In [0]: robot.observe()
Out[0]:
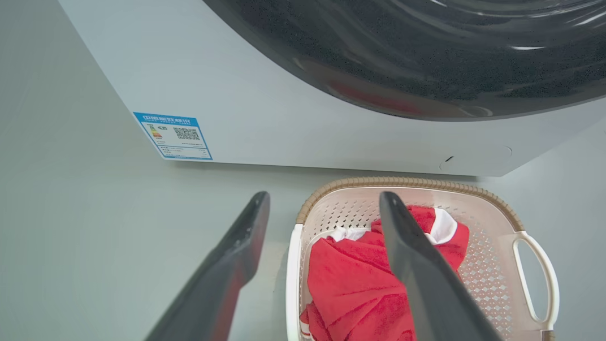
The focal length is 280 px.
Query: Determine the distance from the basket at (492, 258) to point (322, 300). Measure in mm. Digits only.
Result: 238
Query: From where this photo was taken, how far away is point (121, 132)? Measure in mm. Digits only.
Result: 459
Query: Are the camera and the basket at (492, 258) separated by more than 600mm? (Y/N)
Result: N
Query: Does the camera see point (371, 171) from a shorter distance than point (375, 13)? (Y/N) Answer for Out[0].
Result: N
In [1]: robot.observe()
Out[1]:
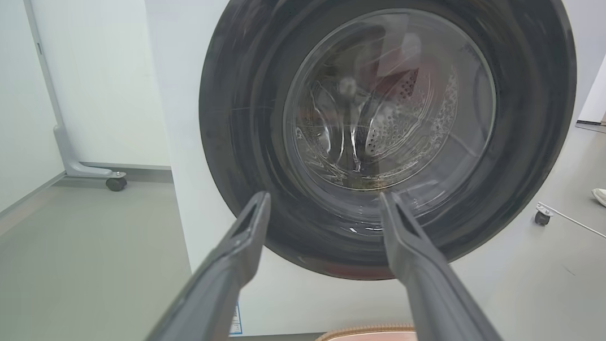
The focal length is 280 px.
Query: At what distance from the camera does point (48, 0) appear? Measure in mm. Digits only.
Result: 814
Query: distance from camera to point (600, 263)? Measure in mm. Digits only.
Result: 939
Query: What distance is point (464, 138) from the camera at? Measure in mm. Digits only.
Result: 417
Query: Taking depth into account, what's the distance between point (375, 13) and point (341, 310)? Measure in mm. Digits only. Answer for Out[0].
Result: 289
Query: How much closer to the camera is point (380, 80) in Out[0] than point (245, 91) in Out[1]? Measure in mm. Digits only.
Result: 108
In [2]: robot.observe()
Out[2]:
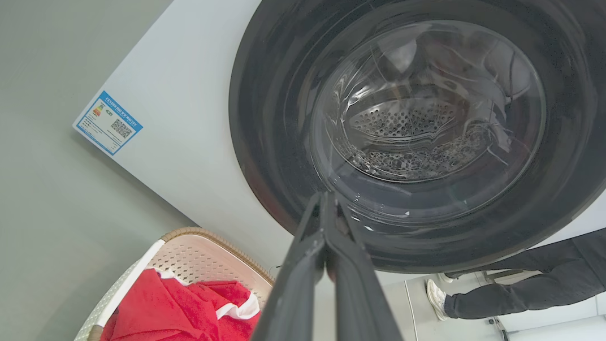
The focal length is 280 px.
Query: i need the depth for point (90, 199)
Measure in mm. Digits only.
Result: 450
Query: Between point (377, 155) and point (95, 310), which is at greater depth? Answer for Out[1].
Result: point (95, 310)
